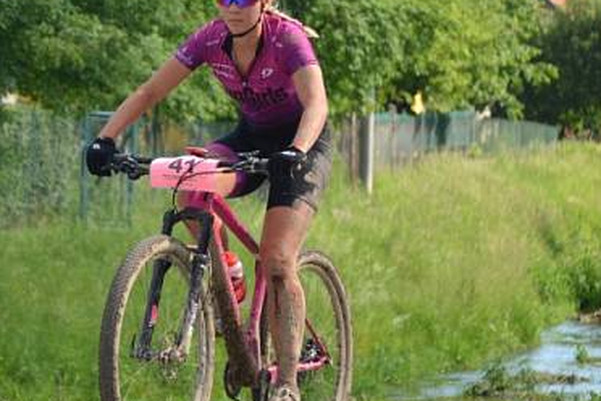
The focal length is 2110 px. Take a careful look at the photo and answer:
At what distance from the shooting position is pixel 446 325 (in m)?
24.8

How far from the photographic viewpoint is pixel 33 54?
21872 mm

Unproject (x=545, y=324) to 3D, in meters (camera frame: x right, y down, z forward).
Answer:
(3.24, 1.63, 28.01)

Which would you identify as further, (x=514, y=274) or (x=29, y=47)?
(x=514, y=274)

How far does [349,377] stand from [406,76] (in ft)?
151

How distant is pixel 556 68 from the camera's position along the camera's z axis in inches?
2873

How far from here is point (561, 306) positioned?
98.5 ft

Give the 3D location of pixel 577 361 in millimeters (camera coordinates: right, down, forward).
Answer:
(3042, 1765, 23268)

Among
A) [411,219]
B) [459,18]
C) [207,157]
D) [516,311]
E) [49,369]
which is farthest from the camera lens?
[459,18]

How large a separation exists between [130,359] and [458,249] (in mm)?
22470

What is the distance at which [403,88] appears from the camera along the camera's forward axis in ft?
185

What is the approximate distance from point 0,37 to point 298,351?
1387 cm

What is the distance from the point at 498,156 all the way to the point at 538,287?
62.7 ft

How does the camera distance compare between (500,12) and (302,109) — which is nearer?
(302,109)

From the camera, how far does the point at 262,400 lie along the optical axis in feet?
29.1

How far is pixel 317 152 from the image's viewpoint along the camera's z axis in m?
8.86

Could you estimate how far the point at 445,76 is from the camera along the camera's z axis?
182 feet

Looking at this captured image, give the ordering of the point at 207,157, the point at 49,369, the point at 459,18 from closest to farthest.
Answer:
the point at 207,157
the point at 49,369
the point at 459,18

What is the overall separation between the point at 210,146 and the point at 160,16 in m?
14.1

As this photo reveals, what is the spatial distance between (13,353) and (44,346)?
36 centimetres

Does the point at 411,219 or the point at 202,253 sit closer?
the point at 202,253

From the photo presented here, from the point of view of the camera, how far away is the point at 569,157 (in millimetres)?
54038

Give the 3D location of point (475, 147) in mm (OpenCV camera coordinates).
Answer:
(4219, -1264, 50981)
